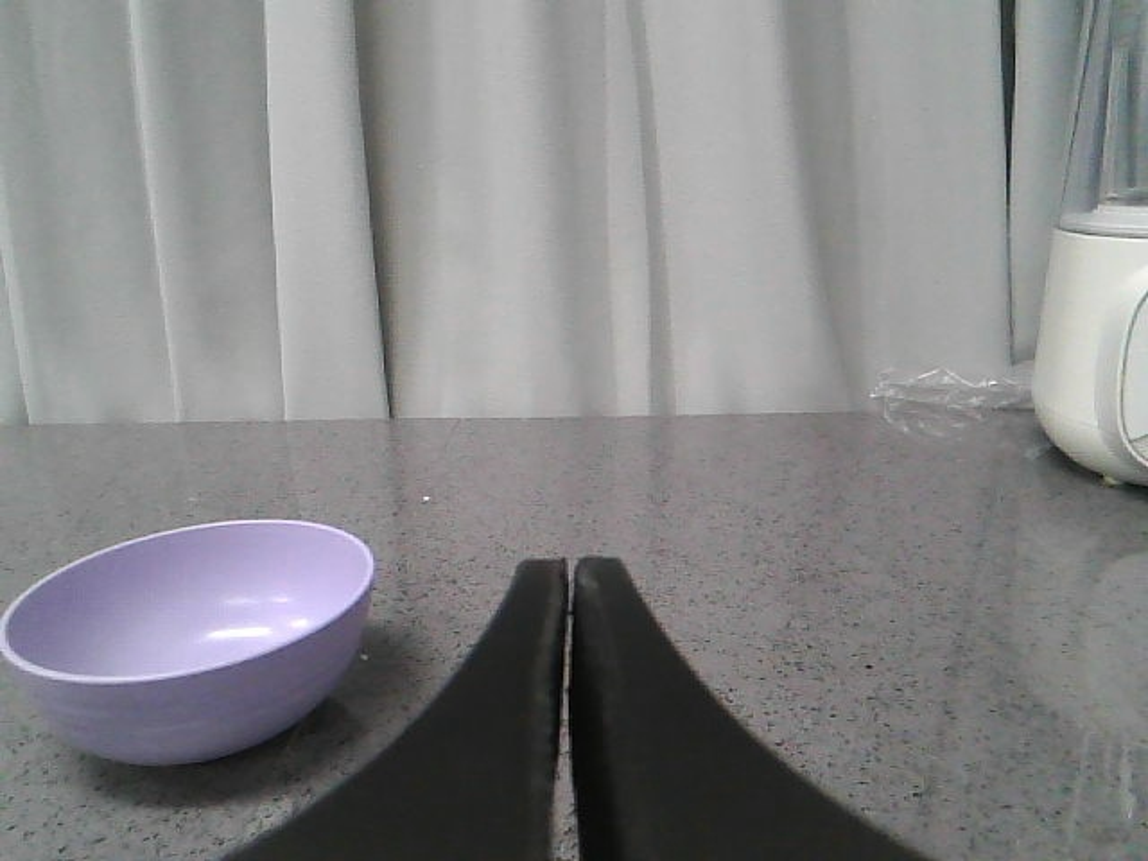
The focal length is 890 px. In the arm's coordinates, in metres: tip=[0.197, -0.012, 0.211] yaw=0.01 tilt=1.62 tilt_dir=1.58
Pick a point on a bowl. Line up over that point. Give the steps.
Bowl: at (189, 637)
Spot straight below the gripper: below the picture
Error right in the picture: about -0.168 m
Error up in the picture: about 0.233 m
Picture right, in the arm's axes = (cos(yaw), sin(yaw)) = (cos(0.01), sin(0.01)) = (1.000, 0.010)
Picture up, in the arm's axes = (-sin(yaw), cos(yaw)) = (-0.010, 1.000)
Move = error right * picture right + error up * picture up = -0.168 * (1.000, 0.010) + 0.233 * (-0.010, 1.000) = (-0.170, 0.231) m
New position = tip + move = (0.197, -0.012) + (-0.170, 0.231) = (0.027, 0.219) m
Length of the move = sqrt((-0.170)^2 + 0.231^2) = 0.287 m
Lined up already (within 0.02 m)? 0.287 >= 0.02, so no
